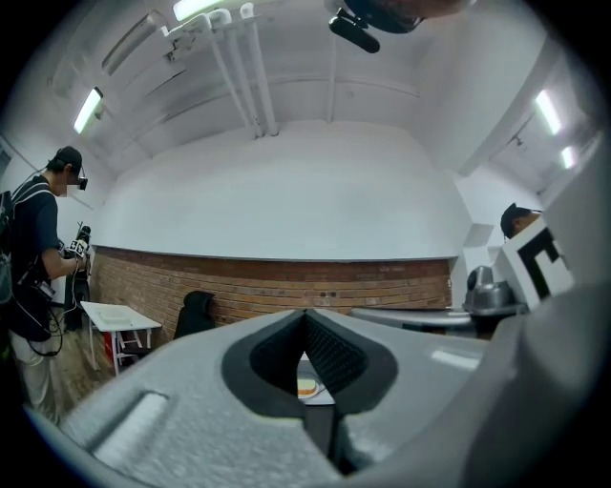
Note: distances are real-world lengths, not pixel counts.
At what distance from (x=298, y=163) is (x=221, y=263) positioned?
3.591ft

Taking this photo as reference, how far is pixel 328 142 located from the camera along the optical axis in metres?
1.30

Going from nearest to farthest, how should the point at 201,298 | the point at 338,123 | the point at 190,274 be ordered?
the point at 201,298 → the point at 190,274 → the point at 338,123

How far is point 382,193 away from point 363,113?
3.955 feet

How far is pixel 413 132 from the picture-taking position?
1.36m

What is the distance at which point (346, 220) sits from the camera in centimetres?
100.5

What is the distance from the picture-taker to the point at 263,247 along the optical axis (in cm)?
96.3

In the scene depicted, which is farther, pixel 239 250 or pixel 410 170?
pixel 410 170

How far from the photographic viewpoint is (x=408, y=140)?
134.1 cm

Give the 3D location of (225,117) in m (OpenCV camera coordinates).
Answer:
(-1.009, -1.581, 1.351)

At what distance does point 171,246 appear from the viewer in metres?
1.00

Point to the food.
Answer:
[305, 387]

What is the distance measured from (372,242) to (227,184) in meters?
1.31

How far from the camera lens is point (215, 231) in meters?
1.02

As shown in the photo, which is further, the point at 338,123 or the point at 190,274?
the point at 338,123

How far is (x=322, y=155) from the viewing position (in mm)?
1234

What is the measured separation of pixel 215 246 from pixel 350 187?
3.787 feet

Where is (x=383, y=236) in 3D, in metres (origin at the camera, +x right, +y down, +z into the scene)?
(0.556, -0.035, 0.955)
